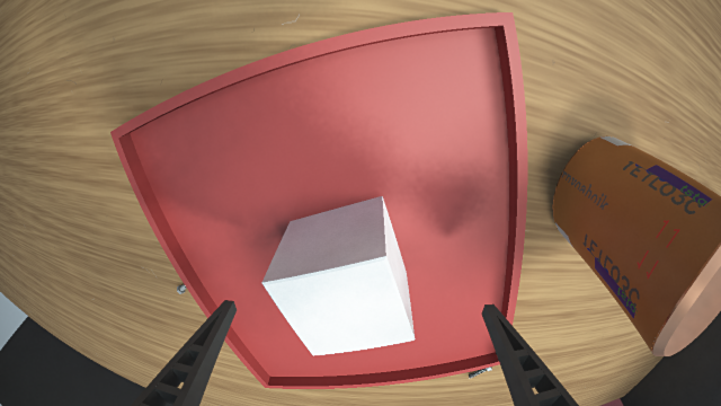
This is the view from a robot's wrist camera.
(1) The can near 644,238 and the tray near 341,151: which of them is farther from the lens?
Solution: the tray
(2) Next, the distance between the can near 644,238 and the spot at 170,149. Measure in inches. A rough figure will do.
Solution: Close to 9 in.
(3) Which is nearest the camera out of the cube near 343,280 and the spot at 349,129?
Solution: Going with the cube near 343,280.
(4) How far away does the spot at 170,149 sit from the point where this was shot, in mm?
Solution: Depth: 145 mm.
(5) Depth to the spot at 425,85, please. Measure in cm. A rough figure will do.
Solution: Estimated at 13 cm.
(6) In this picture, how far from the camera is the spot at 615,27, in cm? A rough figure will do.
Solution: It's 10 cm away.
